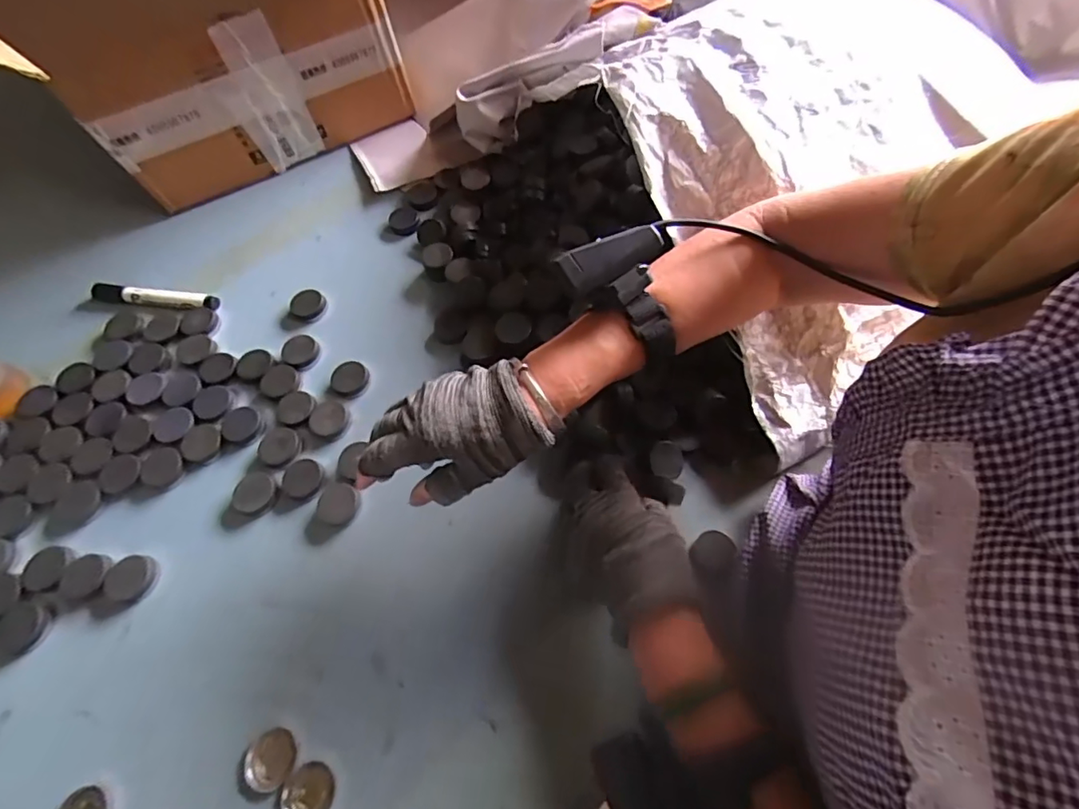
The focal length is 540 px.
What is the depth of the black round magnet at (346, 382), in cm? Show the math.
Opposite edges: (329, 379), (370, 379)
Physical size ~ 3.8 cm
Size in pixels = 370 - 329 = 41 px
Distance from the camera = focal length * physical size / size in pixels = 540 * 3.8 / 41 = 50.0 cm
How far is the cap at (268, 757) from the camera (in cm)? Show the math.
Opposite edges: (268, 730), (268, 797)
Physical size ~ 4.5 cm
Size in pixels = 797 - 730 = 67 px
Distance from the camera = focal length * physical size / size in pixels = 540 * 4.5 / 67 = 36.3 cm
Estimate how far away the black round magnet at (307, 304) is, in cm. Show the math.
Opposite edges: (288, 306), (327, 306)
Physical size ~ 4.0 cm
Size in pixels = 327 - 288 = 39 px
Distance from the camera = focal length * physical size / size in pixels = 540 * 4.0 / 39 = 55.4 cm
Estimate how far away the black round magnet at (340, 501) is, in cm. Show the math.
Opposite edges: (316, 503), (361, 503)
Physical size ~ 3.7 cm
Size in pixels = 361 - 316 = 45 px
Distance from the camera = focal length * physical size / size in pixels = 540 * 3.7 / 45 = 44.4 cm
